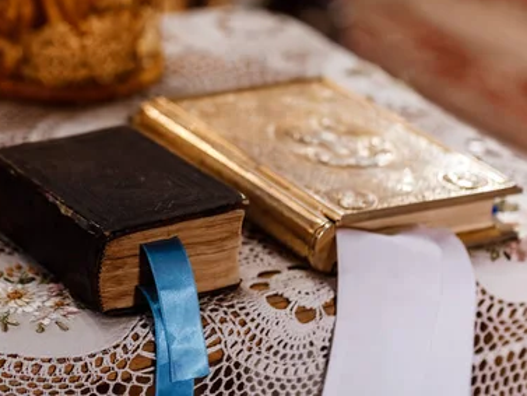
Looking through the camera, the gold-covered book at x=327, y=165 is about 1.44 meters away.
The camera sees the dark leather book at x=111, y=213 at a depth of 1.30 meters.
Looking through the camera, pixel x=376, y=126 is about 1.52 meters away.
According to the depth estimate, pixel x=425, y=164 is 1.45 meters from the camera.
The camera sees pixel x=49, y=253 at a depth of 1.34 meters.
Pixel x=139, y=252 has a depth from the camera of 1.30 meters.
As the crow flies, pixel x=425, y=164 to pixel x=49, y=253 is 0.31 meters.
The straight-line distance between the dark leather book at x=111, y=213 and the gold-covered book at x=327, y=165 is 0.21 meters.
